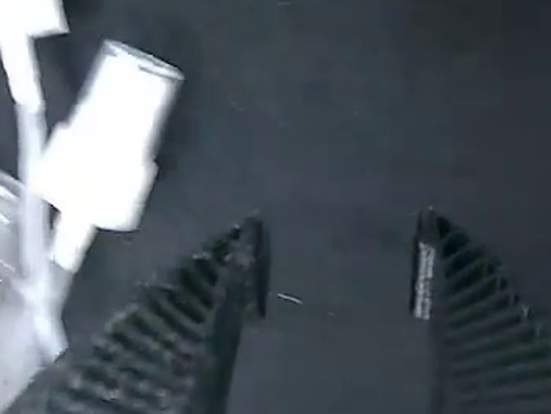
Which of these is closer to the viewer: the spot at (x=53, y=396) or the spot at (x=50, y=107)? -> the spot at (x=53, y=396)
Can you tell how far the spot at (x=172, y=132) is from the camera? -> 18.7 cm
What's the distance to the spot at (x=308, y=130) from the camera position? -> 18.5 cm
